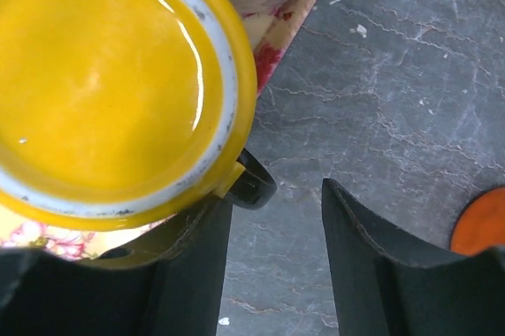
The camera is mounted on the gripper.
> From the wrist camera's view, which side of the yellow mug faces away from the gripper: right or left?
left
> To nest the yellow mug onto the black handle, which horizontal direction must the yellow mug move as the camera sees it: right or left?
right
